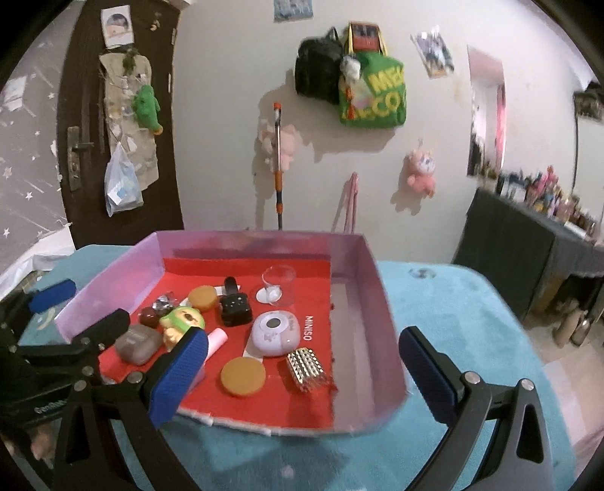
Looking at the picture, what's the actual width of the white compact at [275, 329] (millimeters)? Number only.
45
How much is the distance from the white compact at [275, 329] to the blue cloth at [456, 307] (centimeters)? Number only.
23.6
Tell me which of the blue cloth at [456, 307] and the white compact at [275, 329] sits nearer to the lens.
white compact
